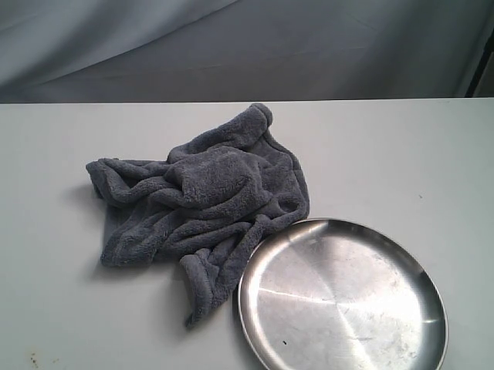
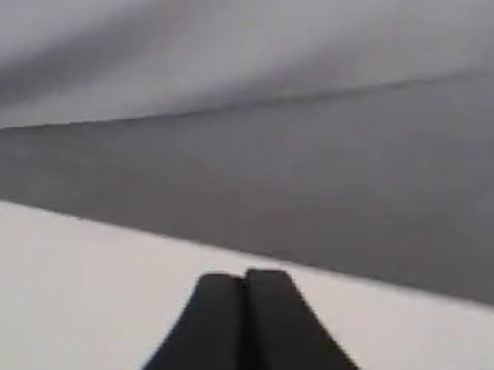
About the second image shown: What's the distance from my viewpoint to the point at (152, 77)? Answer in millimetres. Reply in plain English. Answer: The distance between the lens and the point at (152, 77) is 1089 millimetres.
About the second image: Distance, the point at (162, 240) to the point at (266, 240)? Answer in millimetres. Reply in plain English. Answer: The distance from the point at (162, 240) to the point at (266, 240) is 470 millimetres.
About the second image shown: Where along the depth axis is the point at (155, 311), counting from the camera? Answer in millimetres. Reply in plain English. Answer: The image puts the point at (155, 311) at a depth of 650 millimetres.
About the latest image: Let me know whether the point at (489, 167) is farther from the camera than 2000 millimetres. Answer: no
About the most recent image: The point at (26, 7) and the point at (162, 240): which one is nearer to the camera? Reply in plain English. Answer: Of the two, the point at (26, 7) and the point at (162, 240), the one nearest the camera is the point at (162, 240).
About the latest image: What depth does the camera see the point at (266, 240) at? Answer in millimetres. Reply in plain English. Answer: The z-distance from the camera to the point at (266, 240) is 1202 millimetres.
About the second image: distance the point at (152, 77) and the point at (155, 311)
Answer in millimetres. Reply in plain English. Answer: The point at (152, 77) and the point at (155, 311) sit about 508 millimetres from each other.
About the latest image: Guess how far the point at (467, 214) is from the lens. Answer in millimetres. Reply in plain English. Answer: The z-distance from the camera to the point at (467, 214) is 1187 millimetres.
